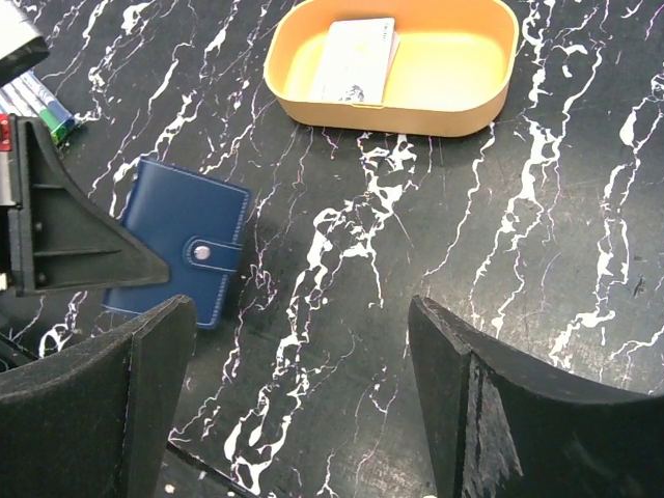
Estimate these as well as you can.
1. How far laterally do the gripper fingers have to travel to be aligned with the tray at <445, 93> (cm)? Positive means right.
10.9
2. Robot self-check: advance 10 centimetres in gripper direction; still short of the tray at <445, 93>?
Yes
